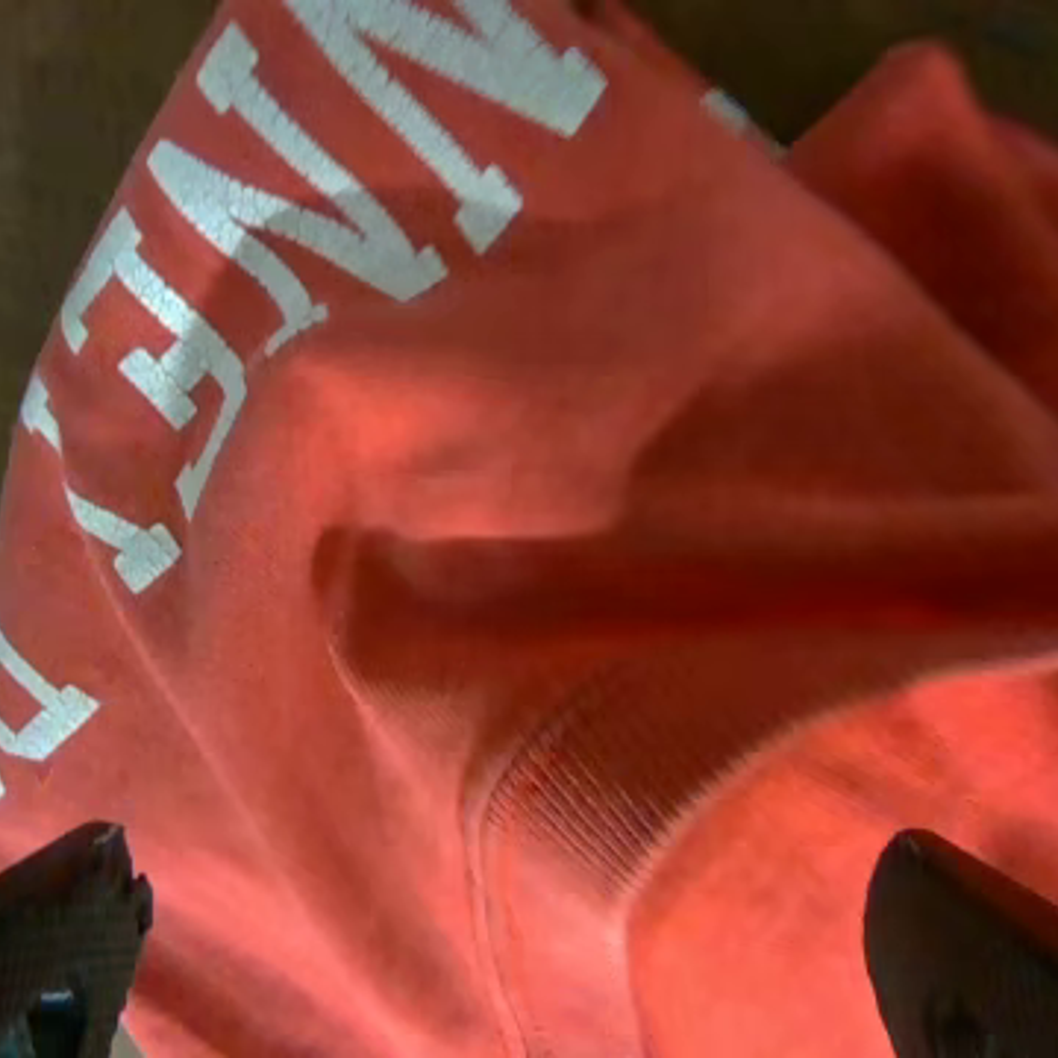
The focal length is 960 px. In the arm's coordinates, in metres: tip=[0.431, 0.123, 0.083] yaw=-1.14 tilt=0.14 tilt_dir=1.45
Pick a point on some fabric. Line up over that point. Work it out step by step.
Fabric: at (671, 509)
Going straight down, the gripper lands at: (563, 546)
Error right in the image ≈ 0.016 m
Error up in the image ≈ 0.027 m
Image right, in the arm's axes = (cos(yaw), sin(yaw)) = (cos(-1.14), sin(-1.14)) = (0.418, -0.909)
Image up, in the arm's axes = (-sin(yaw), cos(yaw)) = (0.909, 0.418)
Move = error right · image right + error up · image up = 0.016 · (0.418, -0.909) + 0.027 · (0.909, 0.418) = (0.031, -0.003) m
New position = tip + move = (0.431, 0.123) + (0.031, -0.003) = (0.462, 0.120) m
Length of the move = √(0.031² + (-0.003)²) = 0.031 m
Lined up already (within 0.02 m)? 0.031 ≥ 0.02, so no
